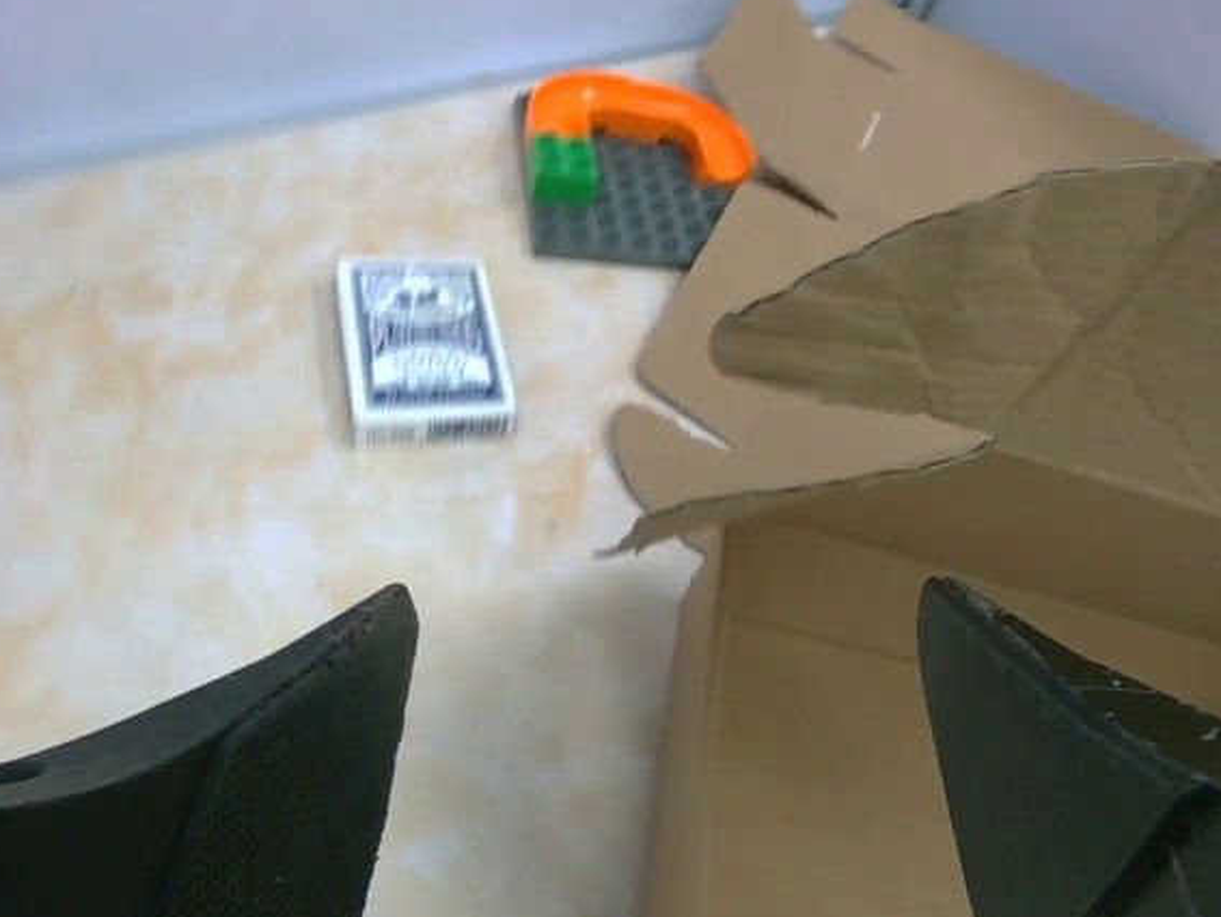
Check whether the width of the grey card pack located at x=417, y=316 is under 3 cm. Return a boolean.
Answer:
False
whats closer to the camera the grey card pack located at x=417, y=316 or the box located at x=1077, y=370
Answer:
The box
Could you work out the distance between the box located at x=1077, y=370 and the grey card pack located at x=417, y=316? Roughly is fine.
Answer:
About 12 in
